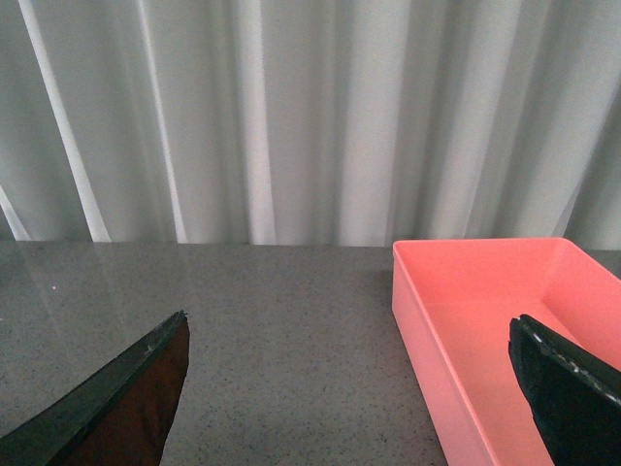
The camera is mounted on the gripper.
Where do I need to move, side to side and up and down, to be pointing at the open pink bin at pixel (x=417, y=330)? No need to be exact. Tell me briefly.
0.11 meters right and 0.23 meters down, then it's aligned.
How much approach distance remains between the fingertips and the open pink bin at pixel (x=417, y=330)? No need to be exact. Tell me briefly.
0.24 meters.
